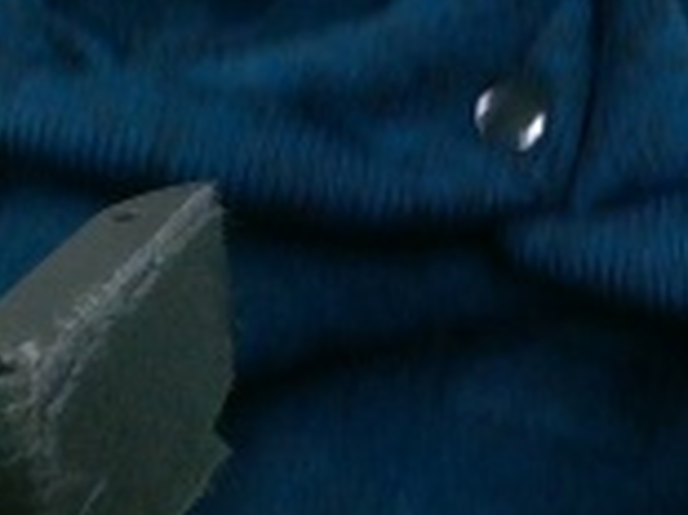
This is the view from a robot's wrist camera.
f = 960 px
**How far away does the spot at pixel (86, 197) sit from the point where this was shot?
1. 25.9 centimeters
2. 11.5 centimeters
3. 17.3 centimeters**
3

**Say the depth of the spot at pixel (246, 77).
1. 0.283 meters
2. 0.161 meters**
2

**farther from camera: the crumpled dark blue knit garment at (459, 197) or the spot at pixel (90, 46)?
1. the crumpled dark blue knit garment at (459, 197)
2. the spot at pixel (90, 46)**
2

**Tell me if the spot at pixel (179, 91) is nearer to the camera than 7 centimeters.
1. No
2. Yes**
1

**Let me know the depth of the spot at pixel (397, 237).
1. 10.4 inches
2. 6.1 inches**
2

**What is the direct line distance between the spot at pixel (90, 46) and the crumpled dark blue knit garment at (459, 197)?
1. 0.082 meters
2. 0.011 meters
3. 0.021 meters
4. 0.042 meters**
1

